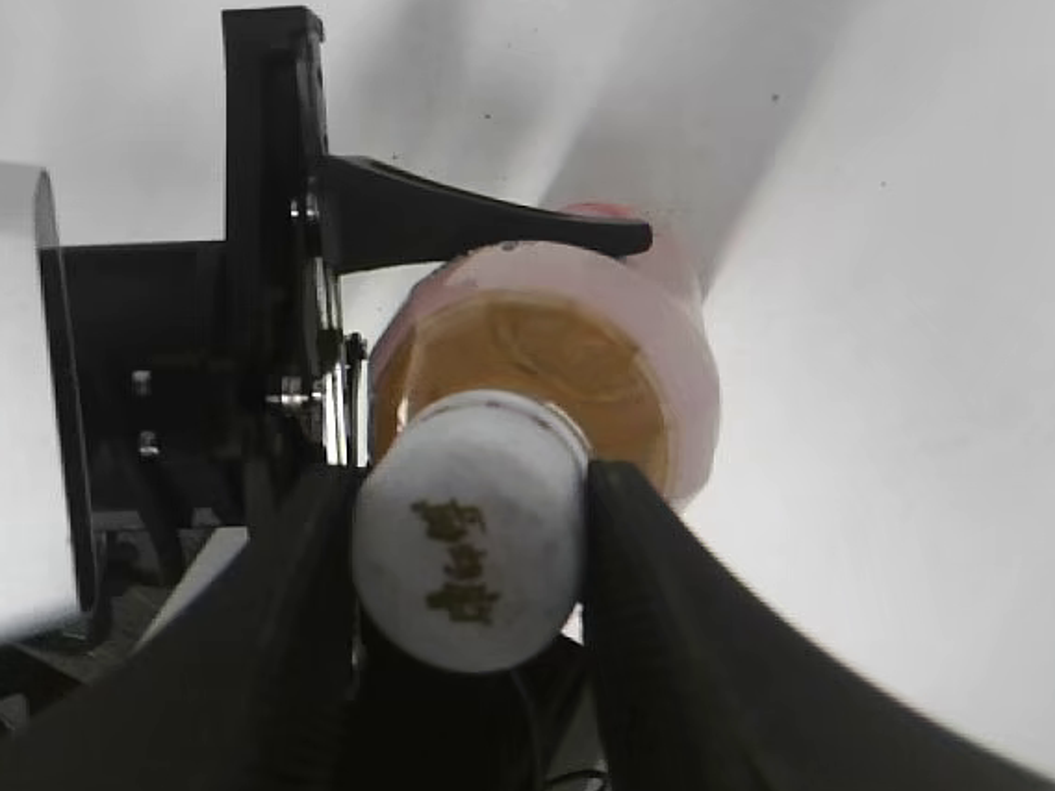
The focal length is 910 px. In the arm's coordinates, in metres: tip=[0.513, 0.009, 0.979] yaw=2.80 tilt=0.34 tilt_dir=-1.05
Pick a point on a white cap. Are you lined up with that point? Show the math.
White cap: at (468, 532)
Going straight down, the gripper lands at: (473, 531)
Offset right in the picture ≈ 0.004 m
Offset up in the picture ≈ 0.007 m
Picture right, in the arm's axes = (cos(yaw), sin(yaw)) = (cos(2.80), sin(2.80)) = (-0.942, 0.335)
Picture up, in the arm's axes = (-sin(yaw), cos(yaw)) = (-0.335, -0.942)
Move = offset right × picture right + offset up × picture up = 0.004 × (-0.942, 0.335) + 0.007 × (-0.335, -0.942) = (-0.006, -0.005) m
Target = tip + move = (0.513, 0.009) + (-0.006, -0.005) = (0.507, 0.004) m
Distance to move = √((-0.006)² + (-0.005)²) = 0.008 m
Lined up (within 0.02 m)? 0.008 < 0.02, so yes
